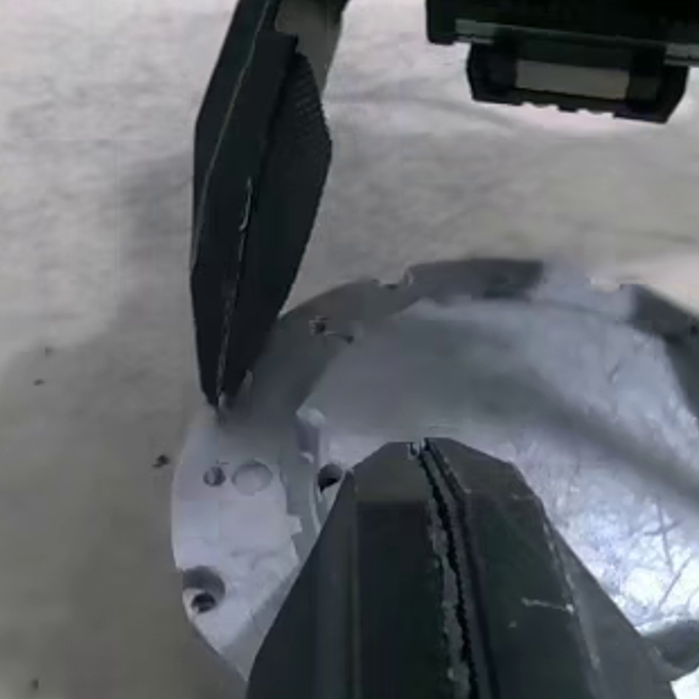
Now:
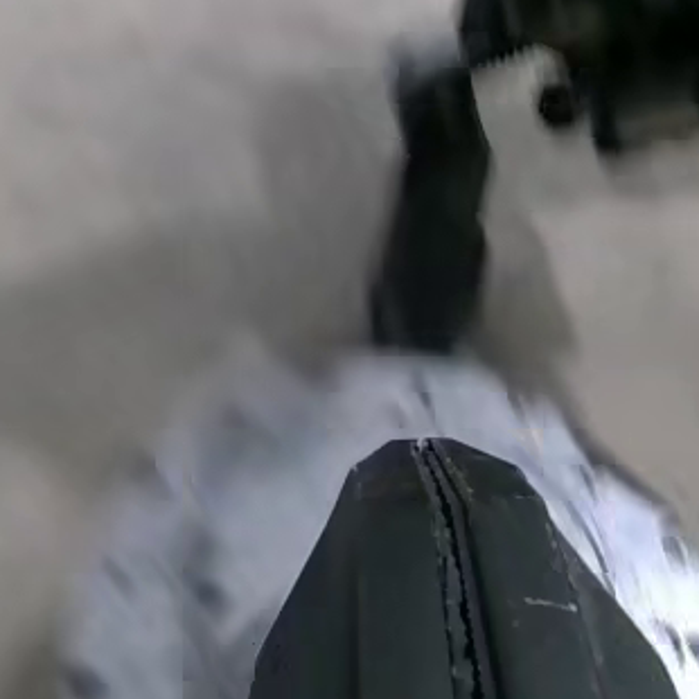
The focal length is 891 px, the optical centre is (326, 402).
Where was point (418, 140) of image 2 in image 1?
moved
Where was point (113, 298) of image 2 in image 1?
hidden
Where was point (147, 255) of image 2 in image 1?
hidden
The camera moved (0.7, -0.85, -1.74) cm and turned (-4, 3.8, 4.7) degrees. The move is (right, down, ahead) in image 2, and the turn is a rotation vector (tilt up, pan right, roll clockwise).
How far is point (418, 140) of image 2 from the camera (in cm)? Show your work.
In image 1: it moved, so can't triangulate
Estimated depth ~ 18.6 cm
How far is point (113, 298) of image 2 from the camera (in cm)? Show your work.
In image 1: hidden, so can't triangulate
Estimated depth ~ 17.8 cm
